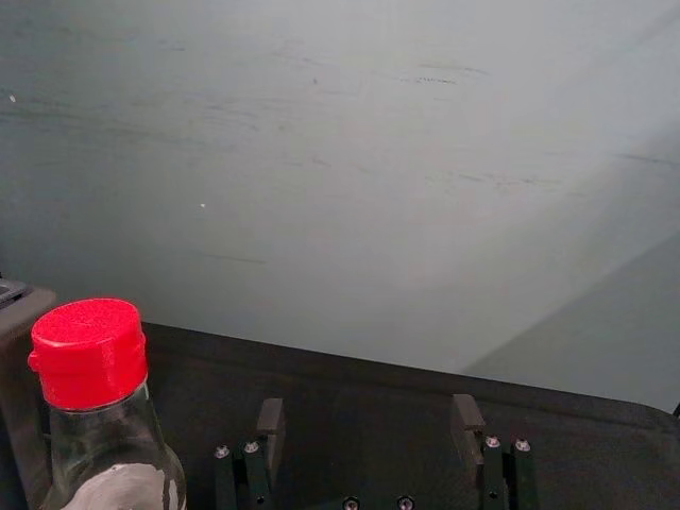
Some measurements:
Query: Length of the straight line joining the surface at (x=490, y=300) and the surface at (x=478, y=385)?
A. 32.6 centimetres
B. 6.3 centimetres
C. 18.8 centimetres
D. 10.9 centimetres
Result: A
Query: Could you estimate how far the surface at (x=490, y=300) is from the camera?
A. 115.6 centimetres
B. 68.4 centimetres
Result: B
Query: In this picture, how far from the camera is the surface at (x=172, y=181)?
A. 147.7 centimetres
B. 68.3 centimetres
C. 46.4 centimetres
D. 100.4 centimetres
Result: B
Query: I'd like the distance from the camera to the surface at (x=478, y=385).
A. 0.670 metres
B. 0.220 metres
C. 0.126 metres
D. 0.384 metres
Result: D
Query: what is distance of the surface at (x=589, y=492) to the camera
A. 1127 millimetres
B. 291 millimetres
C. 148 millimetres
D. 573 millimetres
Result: B
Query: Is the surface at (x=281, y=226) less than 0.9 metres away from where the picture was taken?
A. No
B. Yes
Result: B
